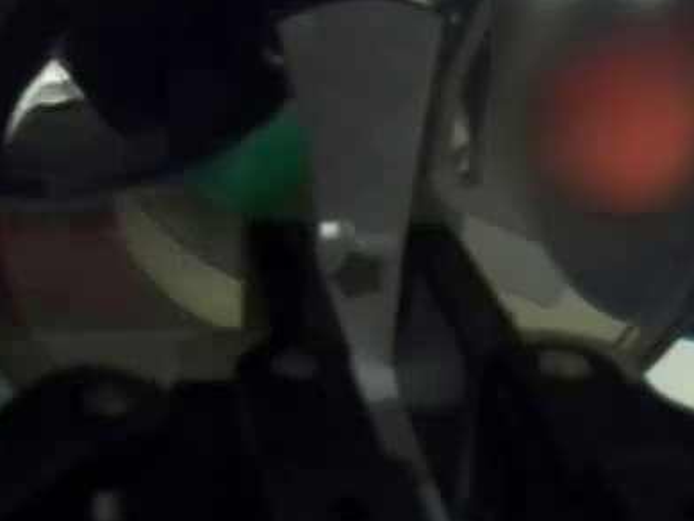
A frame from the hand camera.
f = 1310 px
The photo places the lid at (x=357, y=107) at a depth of 6 inches.
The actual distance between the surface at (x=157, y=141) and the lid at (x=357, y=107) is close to 1 inch.
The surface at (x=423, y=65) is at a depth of 6 inches.
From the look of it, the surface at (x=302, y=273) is 6 inches from the camera.
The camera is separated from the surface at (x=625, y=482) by 4 inches.
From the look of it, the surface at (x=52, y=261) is 7 inches from the camera.
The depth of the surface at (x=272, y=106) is 6 inches.
